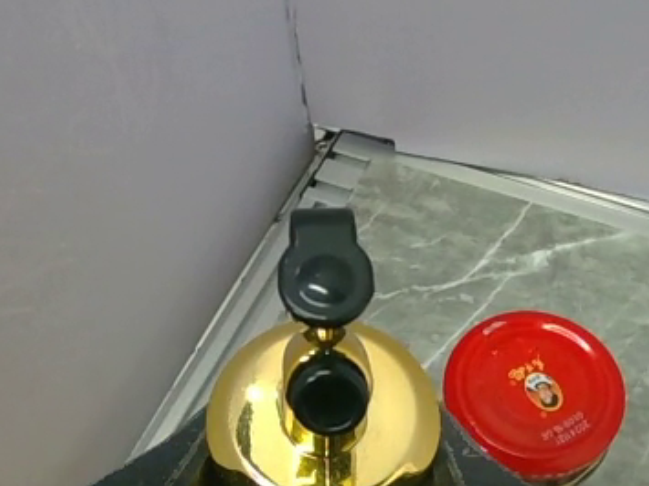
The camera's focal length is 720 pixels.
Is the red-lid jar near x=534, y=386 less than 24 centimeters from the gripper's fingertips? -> yes
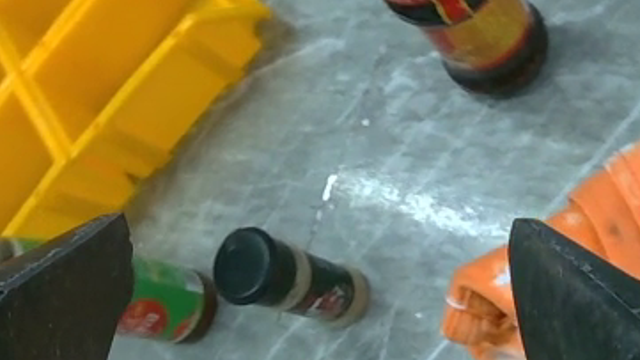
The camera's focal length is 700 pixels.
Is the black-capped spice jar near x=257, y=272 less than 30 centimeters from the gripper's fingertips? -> yes
